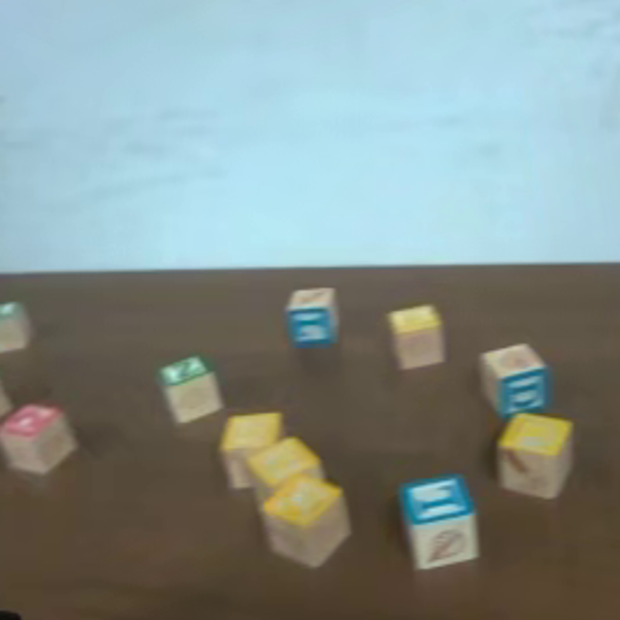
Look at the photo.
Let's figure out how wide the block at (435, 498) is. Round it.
Something like 3cm.
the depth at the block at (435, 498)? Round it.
37cm, roughly.
